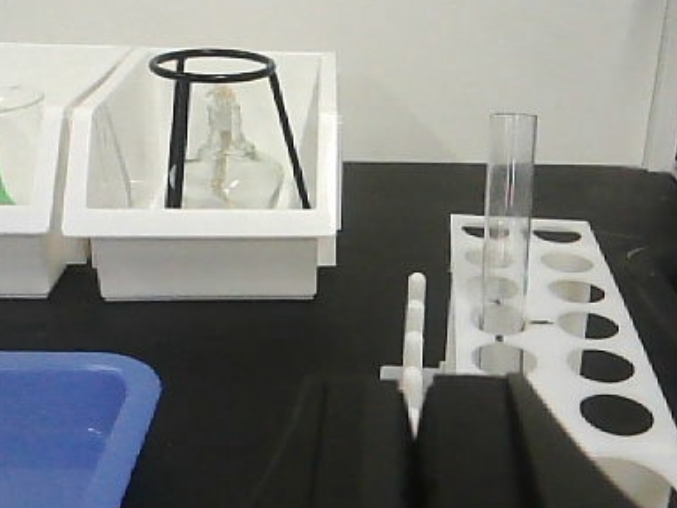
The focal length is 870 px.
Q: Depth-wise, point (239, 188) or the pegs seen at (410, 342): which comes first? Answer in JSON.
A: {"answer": "pegs seen at (410, 342)"}
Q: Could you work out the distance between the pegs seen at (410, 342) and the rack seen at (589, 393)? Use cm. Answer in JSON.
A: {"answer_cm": 7.5}
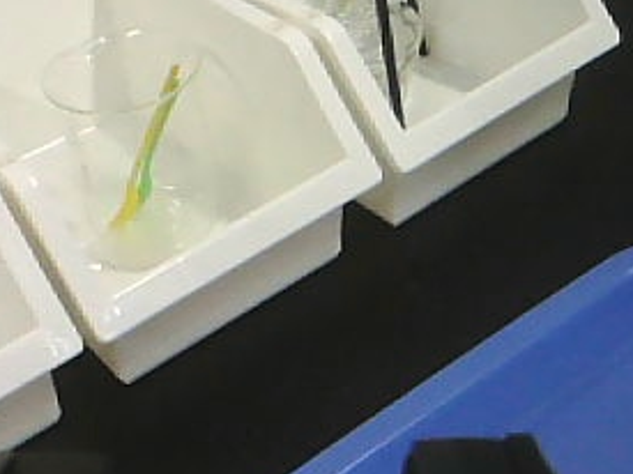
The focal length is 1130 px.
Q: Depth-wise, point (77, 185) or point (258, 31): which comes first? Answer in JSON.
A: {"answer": "point (258, 31)"}
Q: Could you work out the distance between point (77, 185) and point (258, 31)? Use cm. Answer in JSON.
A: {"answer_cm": 14.7}
